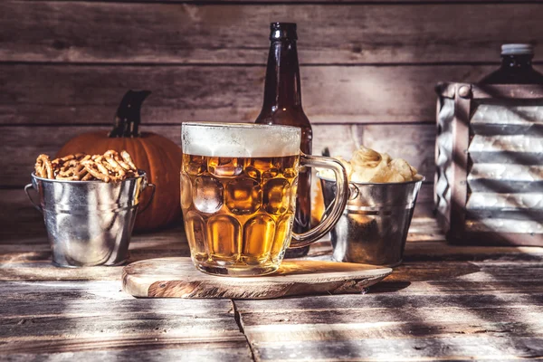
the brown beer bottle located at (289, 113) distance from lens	98 cm
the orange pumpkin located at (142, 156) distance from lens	111 cm
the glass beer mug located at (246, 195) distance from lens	86 cm
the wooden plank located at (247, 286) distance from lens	86 cm
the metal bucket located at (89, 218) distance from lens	94 cm
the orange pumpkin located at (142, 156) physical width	13 cm
